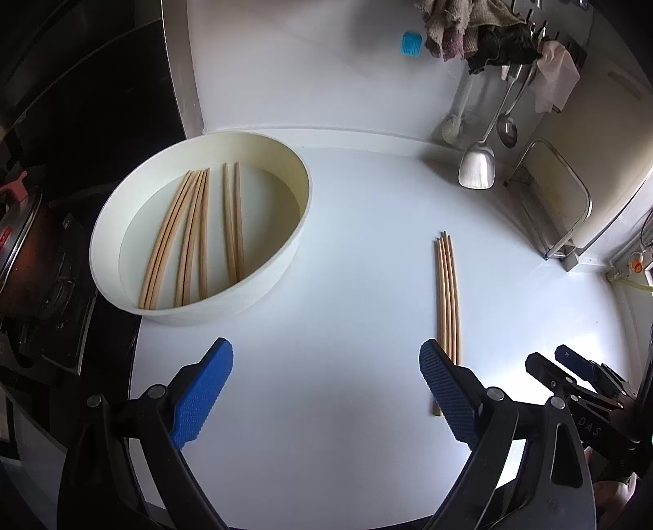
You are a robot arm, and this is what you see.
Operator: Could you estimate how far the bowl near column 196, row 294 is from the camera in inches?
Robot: 9.5 in
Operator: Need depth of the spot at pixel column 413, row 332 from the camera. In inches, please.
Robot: 10.6 in
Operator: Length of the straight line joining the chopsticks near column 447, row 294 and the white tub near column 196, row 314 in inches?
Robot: 11.1 in
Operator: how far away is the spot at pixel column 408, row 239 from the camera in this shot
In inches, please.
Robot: 13.3 in
